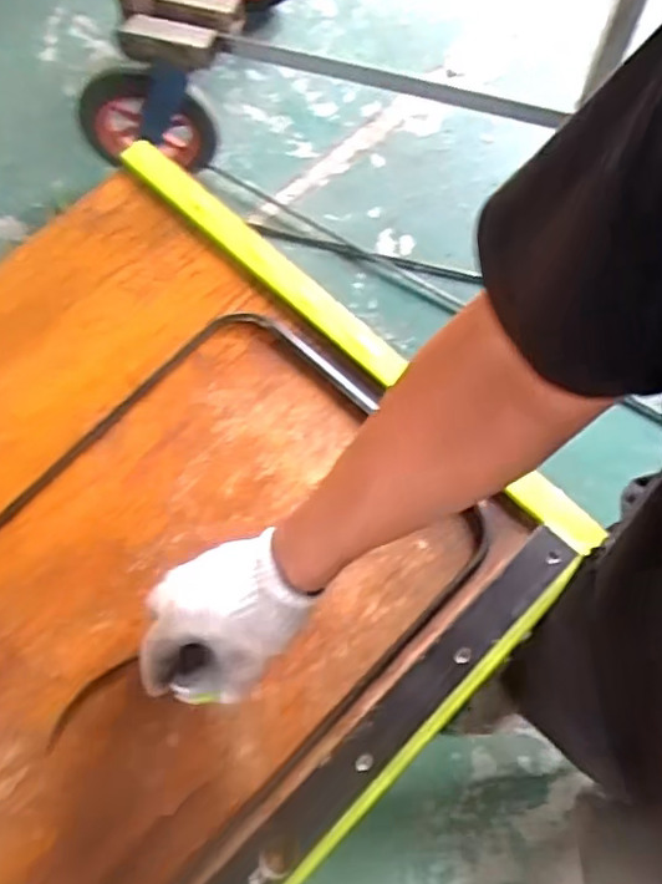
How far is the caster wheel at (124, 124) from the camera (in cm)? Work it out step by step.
Edges: (76, 119), (214, 119)
Physical size ≈ 30.4 cm
Size in pixels = 214 - 76 = 138 px
Focal length ≈ 750 px
Depth = focal length · physical size / size in pixels = 750 · 30.4 / 138 = 165.2 cm
